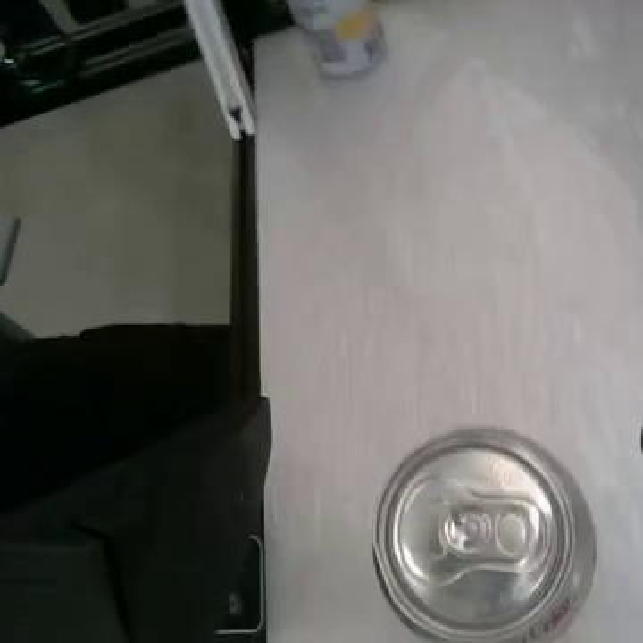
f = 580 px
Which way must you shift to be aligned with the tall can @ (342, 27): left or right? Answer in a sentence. For alignment with the tall can @ (342, 27), the direction of travel is left.
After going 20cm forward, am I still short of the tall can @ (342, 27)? Yes
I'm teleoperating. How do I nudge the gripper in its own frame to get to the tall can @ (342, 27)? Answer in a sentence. The hand-frame displacement from the fingertips to the tall can @ (342, 27) is 5.8cm to the left, 11.0cm up and 36.0cm forward.
